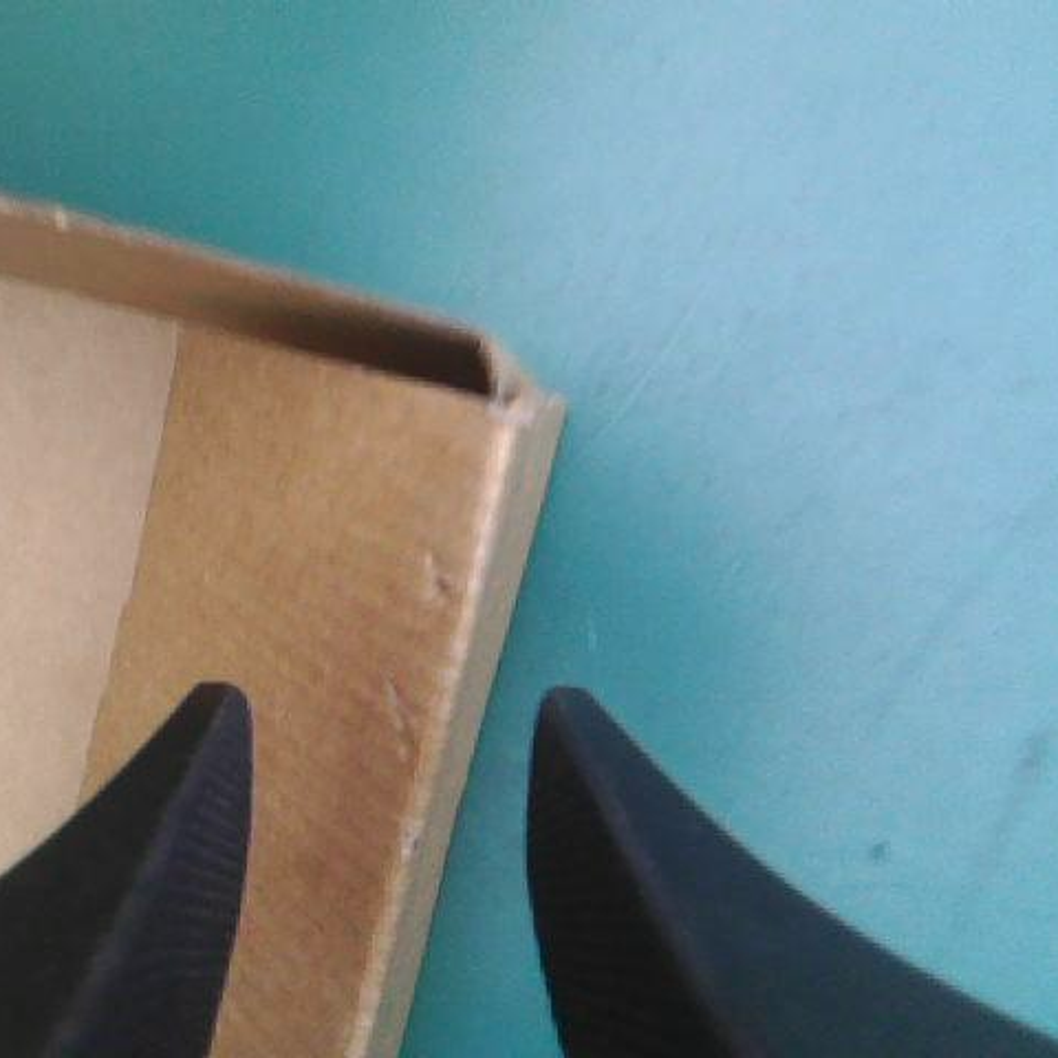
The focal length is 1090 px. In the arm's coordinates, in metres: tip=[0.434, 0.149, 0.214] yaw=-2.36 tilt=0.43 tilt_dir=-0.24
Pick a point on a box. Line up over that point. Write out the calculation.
Box: pixel (29, 472)
Spot straight below the gripper: (516, 620)
Gap right in the image ≈ -0.124 m
Gap up in the image ≈ 0.031 m
Image right, in the arm's axes = (cos(yaw), sin(yaw)) = (cos(-2.36), sin(-2.36)) = (-0.710, -0.704)
Image up, in the arm's axes = (-sin(yaw), cos(yaw)) = (0.704, -0.710)
Move = gap right × image right + gap up × image up = -0.124 × (-0.710, -0.704) + 0.031 × (0.704, -0.710) = (0.110, 0.065) m
New position = tip + move = (0.434, 0.149) + (0.110, 0.065) = (0.544, 0.214) m
Length of the move = √(0.110² + 0.065²) = 0.128 m
Already lined up (within 0.02 m)? 0.128 ≥ 0.02, so no
